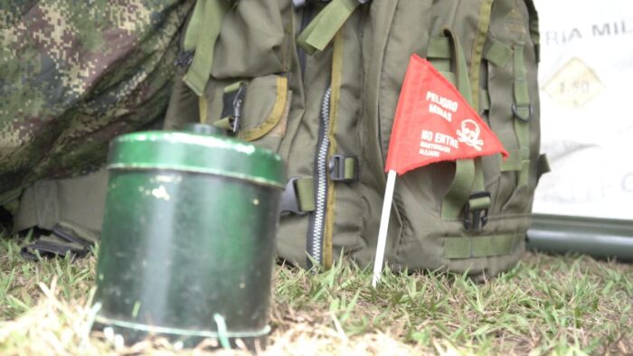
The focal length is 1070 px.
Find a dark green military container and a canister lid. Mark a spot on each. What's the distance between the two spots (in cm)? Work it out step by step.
Dark green military container: pixel (187, 238), depth ≈ 86.8 cm
Canister lid: pixel (196, 156), depth ≈ 86.7 cm
Offset in the image plane ≈ 6.6 cm
Depth offset = 86.8 − 86.7 = 0.1 cm
Straight-line distance = √(offset in the image plane² + depth offset²) = √(6.6² + 0.1²) = 6.6 cm
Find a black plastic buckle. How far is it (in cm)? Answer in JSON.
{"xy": [234, 107], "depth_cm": 126.3}
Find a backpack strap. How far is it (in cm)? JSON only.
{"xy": [465, 170], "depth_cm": 119.8}
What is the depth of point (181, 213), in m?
0.87
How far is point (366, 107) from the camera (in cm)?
120.8
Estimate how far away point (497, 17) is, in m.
1.28
